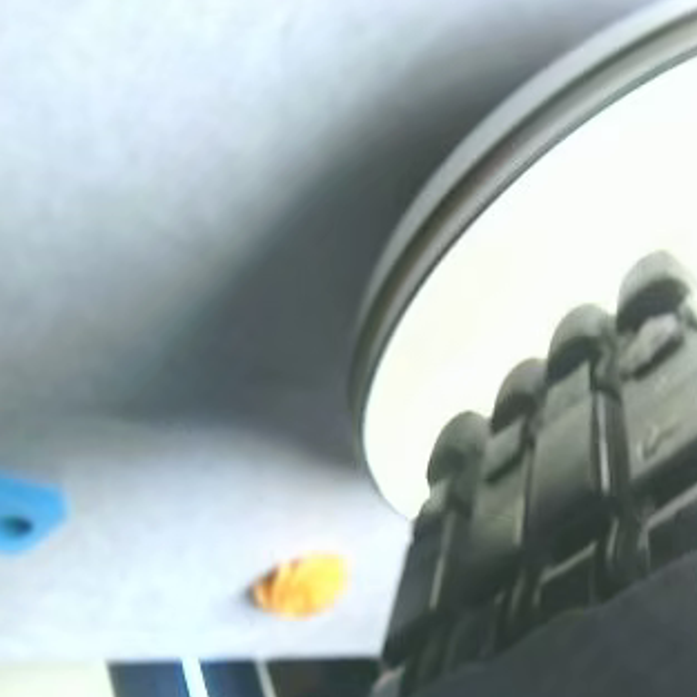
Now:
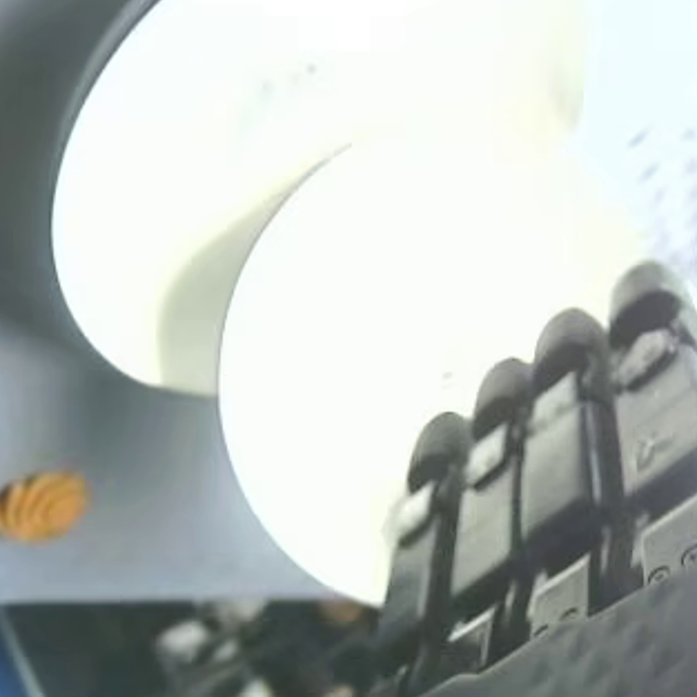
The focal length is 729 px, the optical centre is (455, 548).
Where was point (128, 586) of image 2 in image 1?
[369, 645]
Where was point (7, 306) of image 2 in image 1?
[295, 423]
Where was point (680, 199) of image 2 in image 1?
out of view
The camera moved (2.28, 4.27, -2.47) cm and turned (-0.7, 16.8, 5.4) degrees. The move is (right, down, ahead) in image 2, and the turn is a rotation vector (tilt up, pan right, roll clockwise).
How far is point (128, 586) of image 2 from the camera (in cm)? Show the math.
In image 1: (369, 645)
Lens distortion: small
Corrected for the turn = (369, 645) rotated by (0.7, -16.8, -5.4) degrees = (149, 662)
Shift in y = 662 - 586 = 76 px
Pixels from centre = 662 - 548 = 114 px
Depth = (focal length × move down - pixels from centre × move ahead) / shift = (729 × 4.27 - 114 × (-2.47)) / 76 = (3112.83 - (-281.58)) / 76 = 3394.41 / 76 = 44.7 cm
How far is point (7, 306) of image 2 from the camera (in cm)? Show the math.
In image 1: (295, 423)
Lens distortion: small
Corrected for the turn = (295, 423) rotated by (0.7, -16.8, -5.4) degrees = (34, 427)
Shift in y = 427 - 306 = 121 px
Pixels from centre = 427 - 548 = -121 px
Depth = (focal length × move down - pixels from centre × move ahead) / shift = (729 × 4.27 - (-121) × (-2.47)) / 121 = (3112.83 - 298.87) / 121 = 2813.96 / 121 = 23.3 cm
